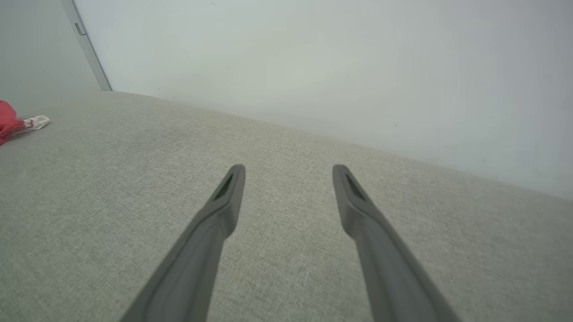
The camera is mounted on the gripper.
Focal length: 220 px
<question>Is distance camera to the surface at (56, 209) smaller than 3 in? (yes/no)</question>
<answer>No</answer>
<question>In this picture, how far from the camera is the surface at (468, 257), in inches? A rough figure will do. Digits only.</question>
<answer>6</answer>
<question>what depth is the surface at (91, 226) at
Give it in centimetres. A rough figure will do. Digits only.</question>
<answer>18</answer>
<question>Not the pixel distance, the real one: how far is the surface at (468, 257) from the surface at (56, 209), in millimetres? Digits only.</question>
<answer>350</answer>
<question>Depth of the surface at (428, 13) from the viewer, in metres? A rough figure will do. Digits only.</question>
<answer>0.32</answer>
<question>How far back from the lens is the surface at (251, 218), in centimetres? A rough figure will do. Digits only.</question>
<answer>19</answer>
